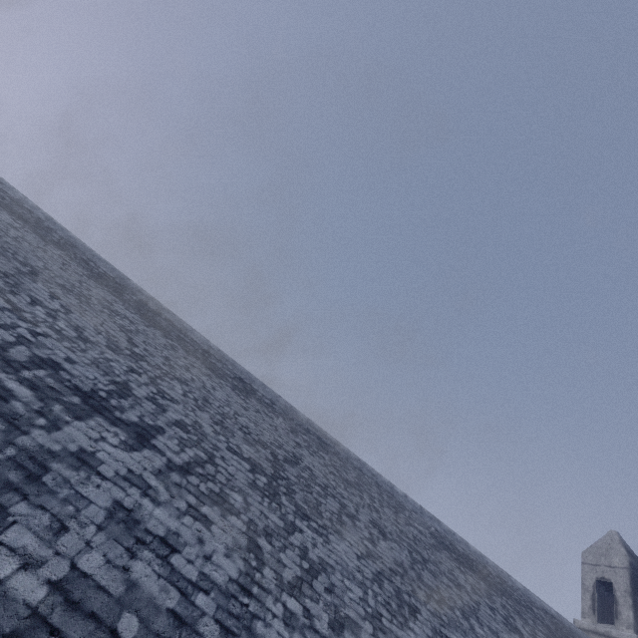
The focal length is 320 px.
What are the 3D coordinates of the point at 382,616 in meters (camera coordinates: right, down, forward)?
(1.06, 4.98, 5.34)

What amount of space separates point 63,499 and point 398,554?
22.3ft

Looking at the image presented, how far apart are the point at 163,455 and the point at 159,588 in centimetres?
202

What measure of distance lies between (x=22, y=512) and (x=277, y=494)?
4012 mm

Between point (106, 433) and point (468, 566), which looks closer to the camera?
point (106, 433)

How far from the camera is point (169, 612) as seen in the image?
3455 millimetres

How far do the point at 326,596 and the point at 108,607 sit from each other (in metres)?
3.19

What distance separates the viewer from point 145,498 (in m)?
4.36

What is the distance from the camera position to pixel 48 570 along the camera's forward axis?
310 centimetres

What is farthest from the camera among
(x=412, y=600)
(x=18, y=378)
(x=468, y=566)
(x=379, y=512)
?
(x=468, y=566)

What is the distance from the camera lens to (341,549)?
6117 millimetres

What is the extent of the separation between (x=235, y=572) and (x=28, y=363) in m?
4.52

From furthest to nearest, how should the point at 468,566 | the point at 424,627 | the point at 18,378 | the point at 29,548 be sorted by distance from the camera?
the point at 468,566 > the point at 424,627 > the point at 18,378 > the point at 29,548

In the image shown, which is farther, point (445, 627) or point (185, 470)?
point (445, 627)

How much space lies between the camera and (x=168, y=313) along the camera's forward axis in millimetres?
10367

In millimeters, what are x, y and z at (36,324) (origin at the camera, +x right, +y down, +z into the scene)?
(-5354, 104, 6043)

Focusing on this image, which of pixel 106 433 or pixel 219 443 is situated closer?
pixel 106 433

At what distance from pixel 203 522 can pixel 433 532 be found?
7815 mm

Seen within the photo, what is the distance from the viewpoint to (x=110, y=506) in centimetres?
397

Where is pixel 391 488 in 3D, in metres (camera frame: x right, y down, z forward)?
(2.30, 5.40, 10.14)

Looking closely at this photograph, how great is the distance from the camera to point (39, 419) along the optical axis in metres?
4.37

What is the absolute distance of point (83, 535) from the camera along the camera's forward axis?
11.6ft

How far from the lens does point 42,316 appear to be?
20.9 feet
